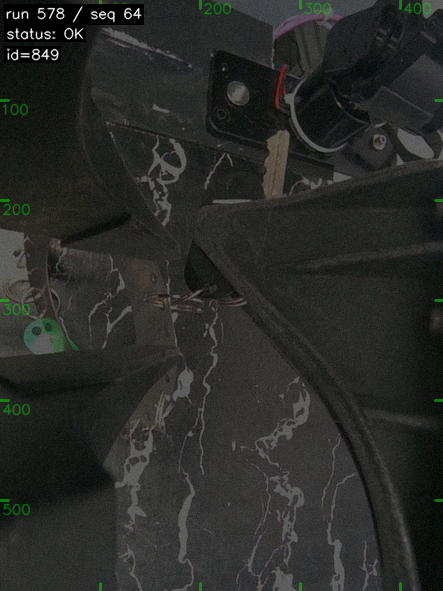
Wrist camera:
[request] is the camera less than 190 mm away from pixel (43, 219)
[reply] yes
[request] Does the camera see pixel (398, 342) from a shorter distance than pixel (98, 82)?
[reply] yes
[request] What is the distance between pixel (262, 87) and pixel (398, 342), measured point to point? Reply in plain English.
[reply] approx 319 mm
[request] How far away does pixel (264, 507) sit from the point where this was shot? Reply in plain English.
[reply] About 310 mm.
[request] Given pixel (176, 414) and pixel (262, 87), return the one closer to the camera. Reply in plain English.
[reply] Closer: pixel (176, 414)
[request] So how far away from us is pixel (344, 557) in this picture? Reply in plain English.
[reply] The depth is 335 mm.
